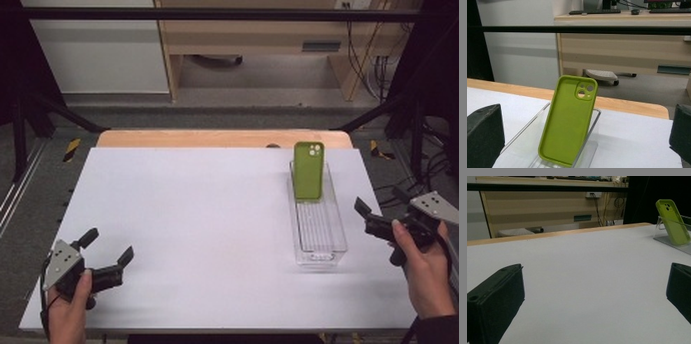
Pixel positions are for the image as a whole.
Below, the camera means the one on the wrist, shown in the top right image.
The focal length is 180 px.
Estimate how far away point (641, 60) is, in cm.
134.3
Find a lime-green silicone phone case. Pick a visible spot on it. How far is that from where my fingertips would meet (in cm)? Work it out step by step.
Where the fingertips would meet: pixel (584, 109), depth ~ 11.2 cm
Lime-green silicone phone case: pixel (568, 120), depth ~ 31.0 cm
Ahead = object depth - fingertip depth = 31.0 - 11.2 = 19.8 cm
Right of the fingertips ~ -1.3 cm
Down from the fingertips ~ 3.0 cm
Distance = sqrt(ahead**2 + right**2 + down**2) = sqrt(19.8**2 + (-1.3)**2 + 3.0**2) = 20.1 cm
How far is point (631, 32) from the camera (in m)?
0.978
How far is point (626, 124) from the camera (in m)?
0.382
